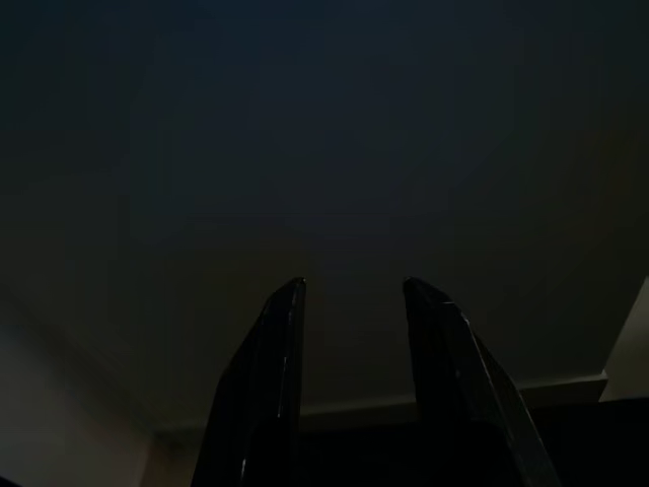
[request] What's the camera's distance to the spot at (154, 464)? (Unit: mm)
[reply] 865
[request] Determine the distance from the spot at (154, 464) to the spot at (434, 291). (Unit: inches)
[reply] 38.3
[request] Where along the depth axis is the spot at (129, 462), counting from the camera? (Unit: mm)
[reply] 824
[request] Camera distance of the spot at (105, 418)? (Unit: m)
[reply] 0.788
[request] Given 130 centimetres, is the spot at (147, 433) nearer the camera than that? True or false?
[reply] true
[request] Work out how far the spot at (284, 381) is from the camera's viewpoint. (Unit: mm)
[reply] 74
